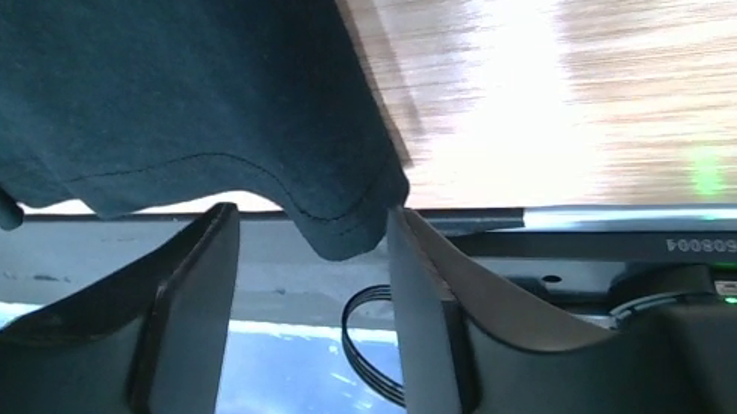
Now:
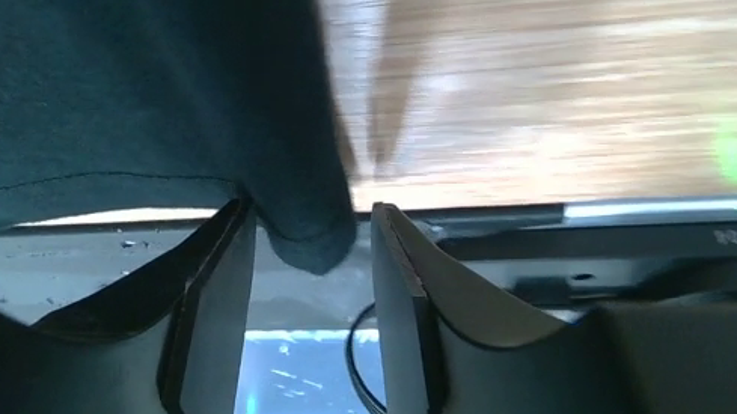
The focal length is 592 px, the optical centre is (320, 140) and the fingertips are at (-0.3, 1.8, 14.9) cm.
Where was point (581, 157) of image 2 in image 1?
[566, 165]
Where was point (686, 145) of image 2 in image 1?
[663, 157]
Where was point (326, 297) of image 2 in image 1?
[344, 292]
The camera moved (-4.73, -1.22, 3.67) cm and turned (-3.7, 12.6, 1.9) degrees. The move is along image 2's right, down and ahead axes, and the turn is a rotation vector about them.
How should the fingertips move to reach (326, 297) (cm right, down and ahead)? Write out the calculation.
Match in image 1: (344, 292)
Lens distortion: small
Without the rotation = (344, 292) rotated by (3.7, -12.6, -1.9) degrees = (218, 255)
Disparity in x = 218 - 326 = -108 px
Pixels from centre = 218 - 320 = -102 px
Depth = (focal length * move right - pixels from centre * move ahead) / disparity = (592 * (-4.73) - (-102) * 3.67) / (-108) = (-2800.16 - (-374.34)) / (-108) = -2425.82 / (-108) = 22.5 cm
Right of the camera = (x - centre x) * depth / focal length = (326 - 320) * 22.5 / 592 = 0.2 cm
Down from the camera = (y - centre y) * depth / focal length = (297 - 140) * 22.5 / 592 = 6.0 cm
From the fingertips = (right, down, depth) - fingertips = (0.2, 6.0, 22.5) - (-0.3, 1.8, 14.9) = (0.5, 4.2, 7.6) cm
If I closed now, would that point be between the fingertips? no
